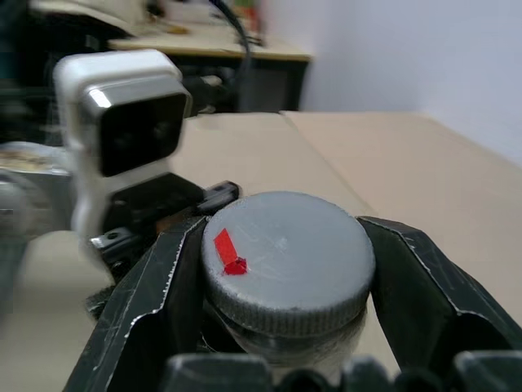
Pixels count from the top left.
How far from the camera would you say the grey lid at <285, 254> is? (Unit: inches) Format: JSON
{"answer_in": 3.3}
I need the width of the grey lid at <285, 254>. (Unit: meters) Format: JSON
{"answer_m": 0.043}
